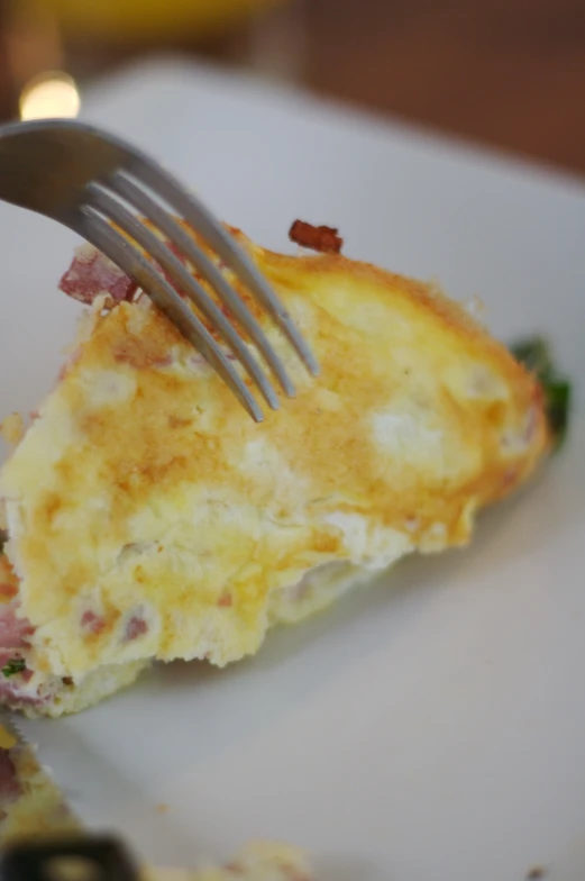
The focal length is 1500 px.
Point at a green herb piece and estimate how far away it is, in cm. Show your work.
Location: (548, 383)
Edges: (529, 337), (566, 435)
Apparent span = sqrt((566 - 529)**2 + (435 - 337)**2) = 105 px
Real span ~ 2.2 cm
Distance from the camera = focal length * real span / apparent span = 1500 * 2.2 / 105 = 31.4 cm
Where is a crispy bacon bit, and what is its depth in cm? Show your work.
Location: (96, 278)
Edges: (67, 270), (135, 289)
Apparent span = sqrt((135 - 67)**2 + (289 - 270)**2) = 71 px
Real span ~ 1.2 cm
Distance from the camera = focal length * real span / apparent span = 1500 * 1.2 / 71 = 25.4 cm
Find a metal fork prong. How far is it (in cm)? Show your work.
Location: (182, 282)
Edges: (94, 183), (276, 408)
Apparent span = sqrt((276 - 94)**2 + (408 - 183)**2) = 289 px
Real span ~ 4.8 cm
Distance from the camera = focal length * real span / apparent span = 1500 * 4.8 / 289 = 24.9 cm
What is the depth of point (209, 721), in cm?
25.2
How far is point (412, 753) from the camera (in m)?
0.248
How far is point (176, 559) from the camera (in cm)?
24.9
